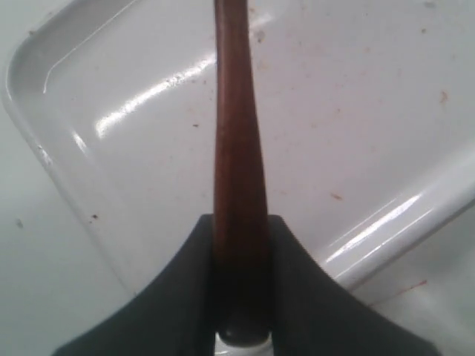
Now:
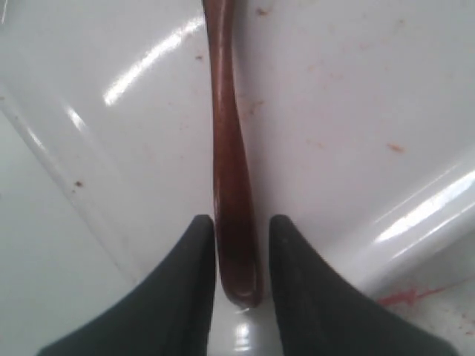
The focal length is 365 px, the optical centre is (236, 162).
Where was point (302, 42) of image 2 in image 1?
[272, 120]
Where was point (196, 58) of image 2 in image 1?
[193, 126]
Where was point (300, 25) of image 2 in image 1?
[271, 108]
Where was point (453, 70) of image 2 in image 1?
[378, 146]
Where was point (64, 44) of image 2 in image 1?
[89, 110]
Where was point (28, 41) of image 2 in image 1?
[59, 105]
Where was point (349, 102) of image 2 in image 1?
[305, 165]
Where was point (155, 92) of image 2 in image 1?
[159, 150]
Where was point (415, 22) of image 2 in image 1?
[351, 112]
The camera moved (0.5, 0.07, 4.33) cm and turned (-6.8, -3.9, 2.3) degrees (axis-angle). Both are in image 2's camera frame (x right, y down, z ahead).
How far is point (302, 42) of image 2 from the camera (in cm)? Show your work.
Match in image 1: (272, 120)
Lens distortion: small
With the camera's turn undone = (272, 120) rotated by (6.8, 3.9, -2.3) degrees = (296, 73)
Parallax in y = 73 - 42 = 31 px
Pixels from centre = 73 - 162 = -89 px
Depth = (focal length × move down - pixels from centre × move ahead) / parallax = (365 × 0.07 - (-89) × 4.33) / 31 = (25.55 - (-385.37)) / 31 = 410.92 / 31 = 13.3 cm
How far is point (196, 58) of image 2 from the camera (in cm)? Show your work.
Match in image 1: (193, 126)
Lens distortion: small
With the camera's turn undone = (193, 126) rotated by (6.8, 3.9, -2.3) degrees = (215, 83)
Parallax in y = 83 - 58 = 25 px
Pixels from centre = 83 - 162 = -79 px
Depth = (focal length × move down - pixels from centre × move ahead) / parallax = (365 × 0.07 - (-79) × 4.33) / 25 = (25.55 - (-342.07)) / 25 = 367.62 / 25 = 14.7 cm
